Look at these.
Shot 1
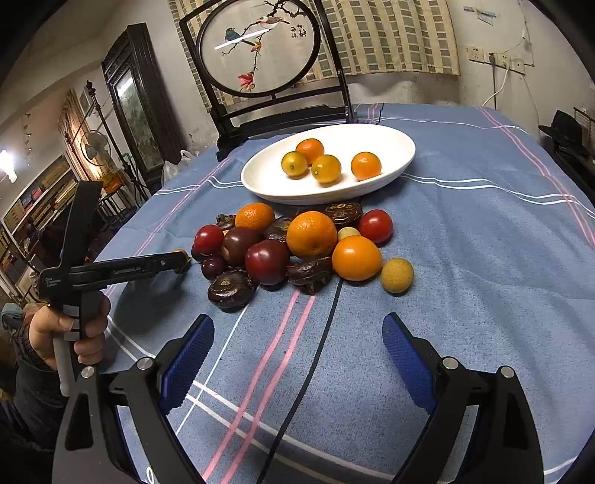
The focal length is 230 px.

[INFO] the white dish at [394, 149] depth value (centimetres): 29.7
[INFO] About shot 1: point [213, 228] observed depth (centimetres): 22.2
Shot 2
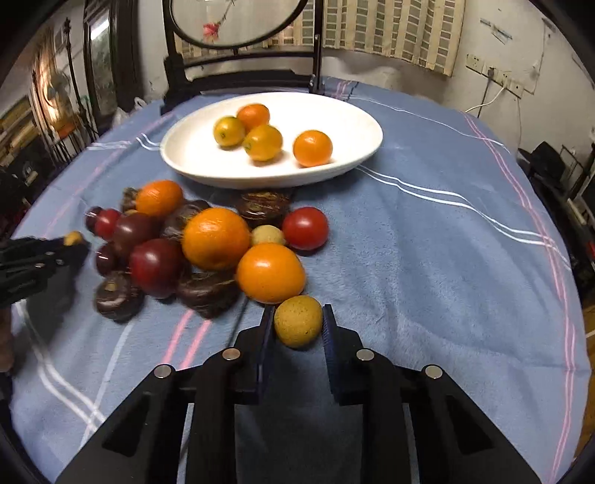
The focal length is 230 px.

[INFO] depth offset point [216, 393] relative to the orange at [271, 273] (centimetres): -6.2
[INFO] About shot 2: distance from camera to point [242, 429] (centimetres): 9.1
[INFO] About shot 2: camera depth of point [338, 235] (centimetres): 16.8
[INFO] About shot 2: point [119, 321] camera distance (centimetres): 12.1
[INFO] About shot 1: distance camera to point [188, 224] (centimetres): 32.9
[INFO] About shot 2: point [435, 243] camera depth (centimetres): 16.6
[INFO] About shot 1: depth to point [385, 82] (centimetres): 81.9
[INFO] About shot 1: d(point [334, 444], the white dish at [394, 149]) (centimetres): 35.4
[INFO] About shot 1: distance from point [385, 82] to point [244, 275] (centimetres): 115.0
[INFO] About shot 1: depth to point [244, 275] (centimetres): 19.2
